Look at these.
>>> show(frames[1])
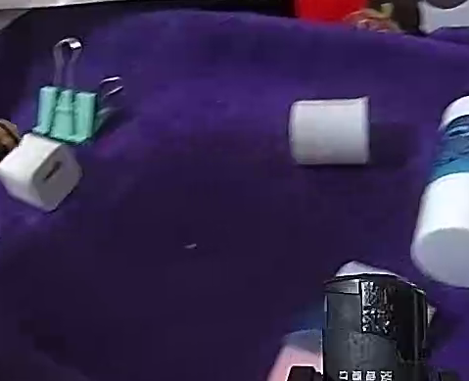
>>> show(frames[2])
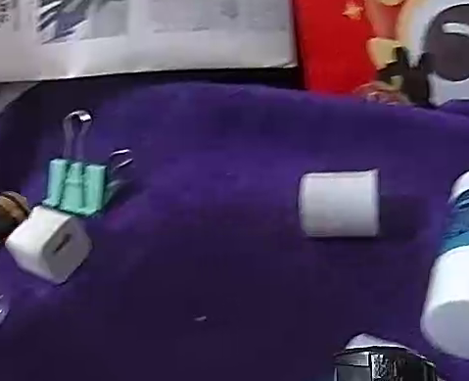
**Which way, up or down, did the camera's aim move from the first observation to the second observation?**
Up

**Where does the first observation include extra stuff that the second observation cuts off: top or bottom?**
Bottom

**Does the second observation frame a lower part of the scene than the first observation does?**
No

